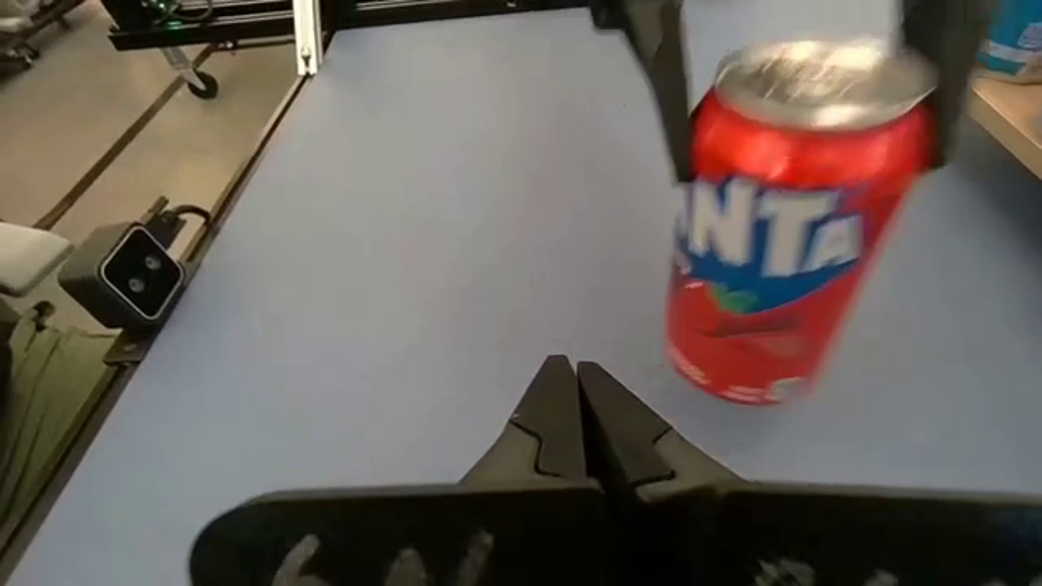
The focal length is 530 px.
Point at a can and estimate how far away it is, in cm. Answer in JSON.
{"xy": [811, 119], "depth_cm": 14.5}
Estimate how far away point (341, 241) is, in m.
0.358
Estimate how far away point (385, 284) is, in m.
0.328
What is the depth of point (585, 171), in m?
0.384
